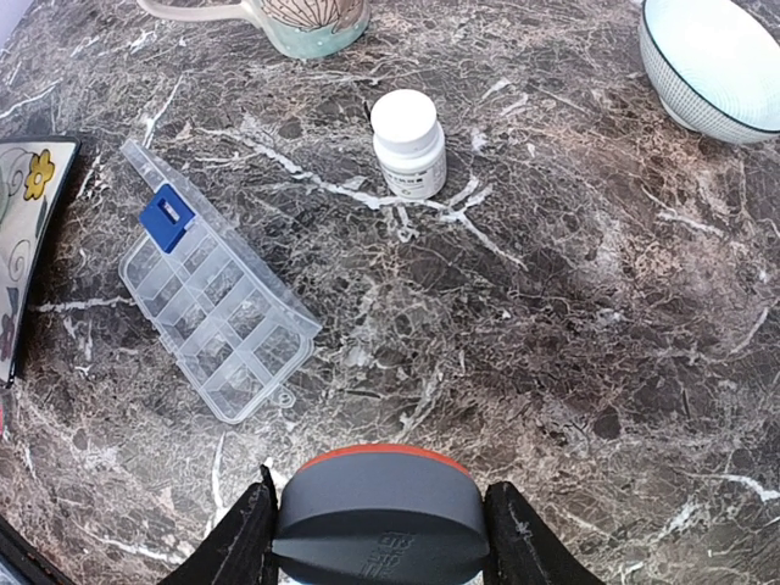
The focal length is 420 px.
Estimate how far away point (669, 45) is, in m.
0.169
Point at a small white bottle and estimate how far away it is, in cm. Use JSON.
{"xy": [407, 128], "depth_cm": 16.6}
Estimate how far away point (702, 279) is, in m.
0.187
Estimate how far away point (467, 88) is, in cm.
23.0
